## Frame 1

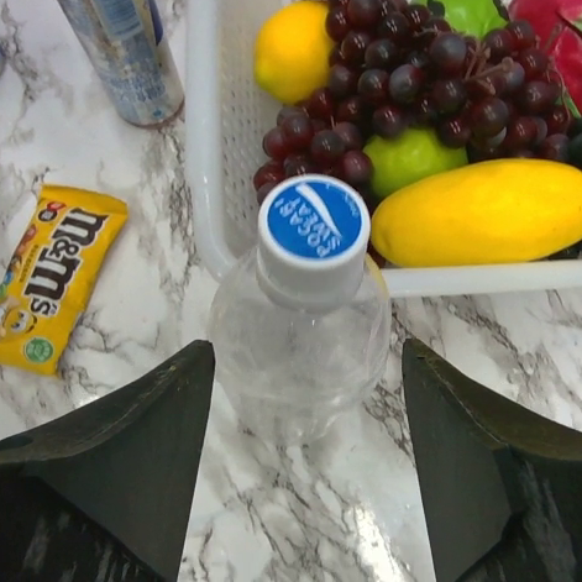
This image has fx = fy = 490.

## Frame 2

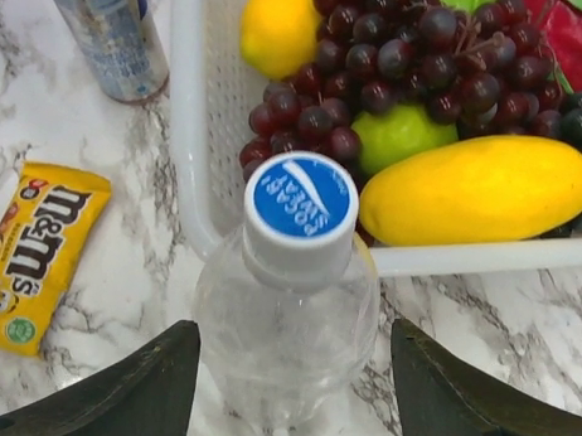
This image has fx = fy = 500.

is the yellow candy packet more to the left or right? left
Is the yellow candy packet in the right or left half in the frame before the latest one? left
